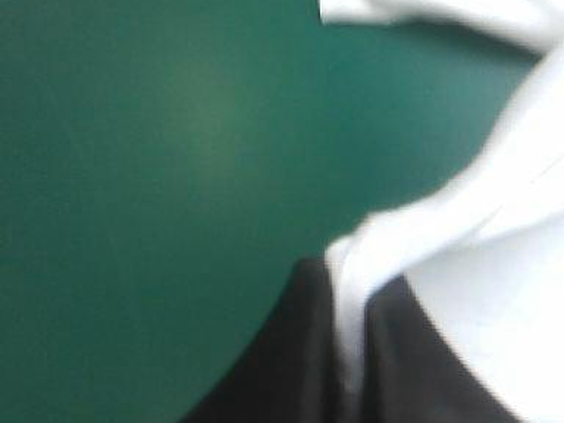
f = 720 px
Question: How much distance separates the camera from the point at (x=409, y=363)? Tell me briefly.
Answer: I'd estimate 8.6 centimeters.

Question: In three-dimensional space, how far apart are the point at (x=81, y=404) and the point at (x=497, y=82)? Tell me briefly.
Answer: 27.9 centimeters

Question: Checking: how far is the point at (x=171, y=357) from my camera right now? Tell me briefly.
Answer: Close to 40.3 centimeters.

Question: Measure the point at (x=359, y=201) to the point at (x=171, y=357), straight line. Tell me briefly.
Answer: Estimated: 12.8 centimeters.

Question: quick check: the point at (x=303, y=397) or the point at (x=359, y=201) closer to cam? Tell me briefly.
Answer: The point at (x=303, y=397).

